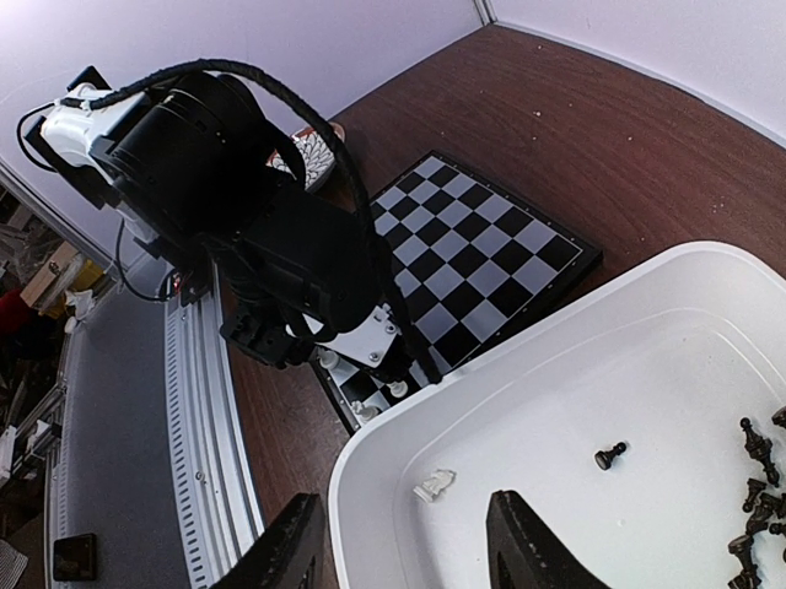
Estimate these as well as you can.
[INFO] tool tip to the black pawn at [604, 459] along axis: 0.126 m
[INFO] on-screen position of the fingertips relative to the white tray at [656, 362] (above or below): below
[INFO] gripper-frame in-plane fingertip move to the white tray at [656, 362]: right by 0.202 m and down by 0.078 m
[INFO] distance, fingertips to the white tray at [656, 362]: 0.279 m
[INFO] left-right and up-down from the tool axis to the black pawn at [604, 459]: right by 0.145 m and down by 0.127 m
